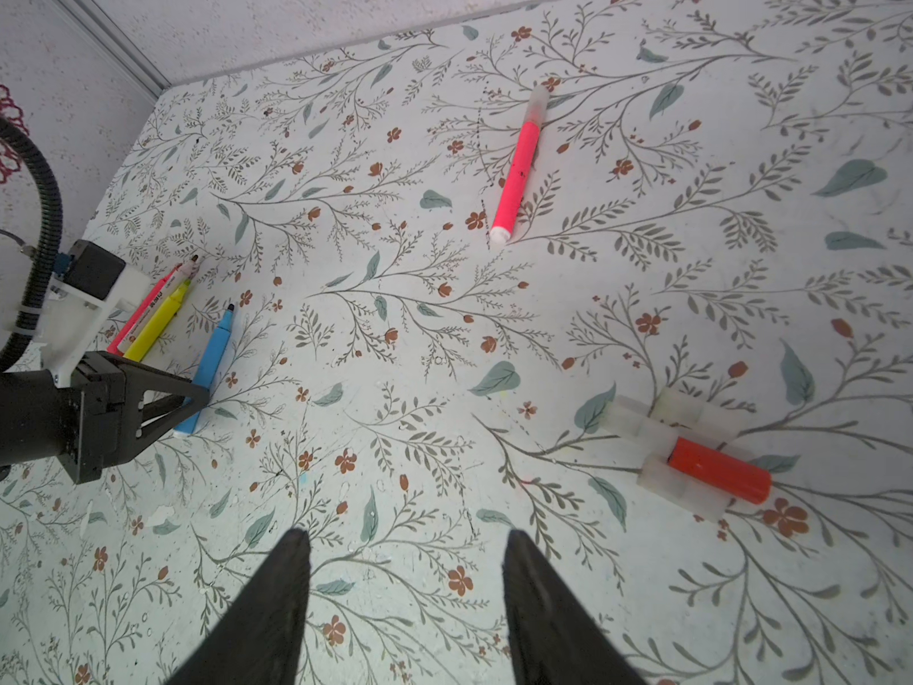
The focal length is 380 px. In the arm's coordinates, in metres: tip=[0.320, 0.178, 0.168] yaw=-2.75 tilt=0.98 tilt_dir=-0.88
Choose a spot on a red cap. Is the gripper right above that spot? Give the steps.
Red cap: at (724, 472)
Spot straight below the gripper: (511, 539)
Error right in the picture ≈ 0.106 m
Error up in the picture ≈ 0.026 m
Picture right, in the arm's axes = (cos(yaw), sin(yaw)) = (cos(-2.75), sin(-2.75)) = (-0.924, -0.382)
Picture up, in the arm's axes = (-sin(yaw), cos(yaw)) = (0.382, -0.924)
Move = error right × picture right + error up × picture up = 0.106 × (-0.924, -0.382) + 0.026 × (0.382, -0.924) = (-0.088, -0.065) m
Goal = tip + move = (0.320, 0.178) + (-0.088, -0.065) = (0.232, 0.113) m
Distance to move = √((-0.088)² + (-0.065)²) = 0.109 m
Lined up (within 0.02 m)? 0.109 ≥ 0.02, so no
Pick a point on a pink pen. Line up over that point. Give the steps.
Pink pen: at (537, 105)
Spot straight below the gripper: (511, 539)
Error right in the picture ≈ 0.062 m
Error up in the picture ≈ 0.294 m
Picture right, in the arm's axes = (cos(yaw), sin(yaw)) = (cos(-2.75), sin(-2.75)) = (-0.924, -0.382)
Picture up, in the arm's axes = (-sin(yaw), cos(yaw)) = (0.382, -0.924)
Move = error right × picture right + error up × picture up = 0.062 × (-0.924, -0.382) + 0.294 × (0.382, -0.924) = (0.055, -0.295) m
Goal = tip + move = (0.320, 0.178) + (0.055, -0.295) = (0.375, -0.117) m
Distance to move = √(0.055² + (-0.295)²) = 0.300 m
Lined up to begin with (within 0.02 m)? 0.300 ≥ 0.02, so no
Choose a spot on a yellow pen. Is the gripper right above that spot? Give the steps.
Yellow pen: at (172, 305)
Spot straight below the gripper: (511, 539)
Error right in the picture ≈ -0.330 m
Error up in the picture ≈ 0.211 m
Picture right, in the arm's axes = (cos(yaw), sin(yaw)) = (cos(-2.75), sin(-2.75)) = (-0.924, -0.382)
Picture up, in the arm's axes = (-sin(yaw), cos(yaw)) = (0.382, -0.924)
Move = error right × picture right + error up × picture up = -0.330 × (-0.924, -0.382) + 0.211 × (0.382, -0.924) = (0.386, -0.069) m
Goal = tip + move = (0.320, 0.178) + (0.386, -0.069) = (0.706, 0.109) m
Distance to move = √(0.386² + (-0.069)²) = 0.392 m
Lined up (within 0.02 m)? 0.392 ≥ 0.02, so no
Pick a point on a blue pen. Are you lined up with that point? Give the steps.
Blue pen: at (218, 343)
Spot straight below the gripper: (511, 539)
Error right in the picture ≈ -0.253 m
Error up in the picture ≈ 0.156 m
Picture right, in the arm's axes = (cos(yaw), sin(yaw)) = (cos(-2.75), sin(-2.75)) = (-0.924, -0.382)
Picture up, in the arm's axes = (-sin(yaw), cos(yaw)) = (0.382, -0.924)
Move = error right × picture right + error up × picture up = -0.253 × (-0.924, -0.382) + 0.156 × (0.382, -0.924) = (0.293, -0.047) m
Goal = tip + move = (0.320, 0.178) + (0.293, -0.047) = (0.613, 0.131) m
Distance to move = √(0.293² + (-0.047)²) = 0.297 m
Lined up (within 0.02 m)? 0.297 ≥ 0.02, so no
